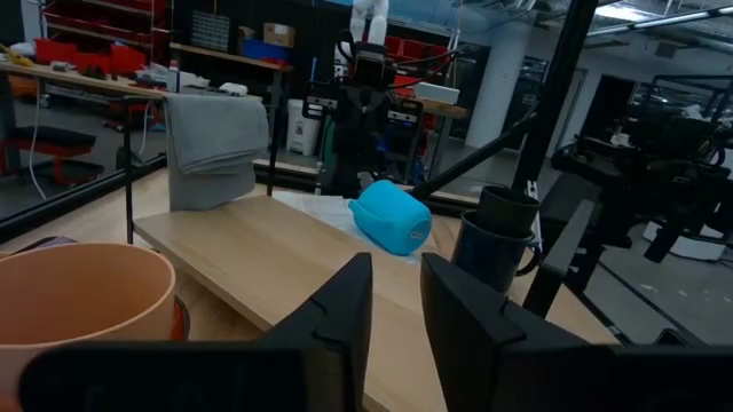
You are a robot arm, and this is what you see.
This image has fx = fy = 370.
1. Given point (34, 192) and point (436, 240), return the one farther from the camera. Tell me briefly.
Point (34, 192).
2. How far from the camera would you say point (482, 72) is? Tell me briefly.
About 5.27 m from the camera.
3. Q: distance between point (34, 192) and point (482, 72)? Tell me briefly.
Approximately 5.12 m.
